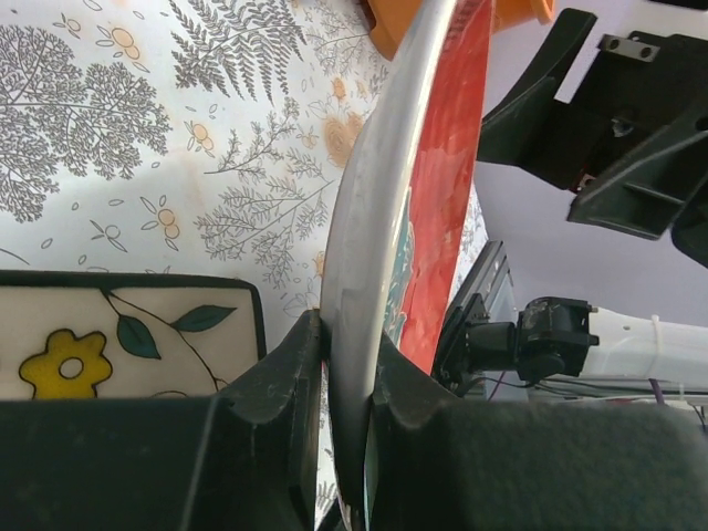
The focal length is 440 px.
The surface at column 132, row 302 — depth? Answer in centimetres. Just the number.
19.4
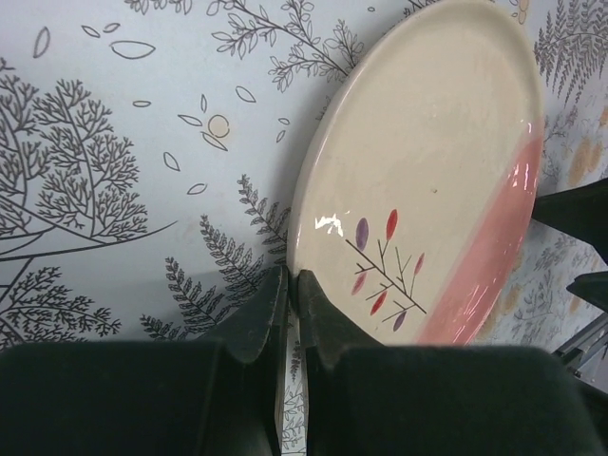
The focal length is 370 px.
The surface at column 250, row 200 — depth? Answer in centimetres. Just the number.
13.6
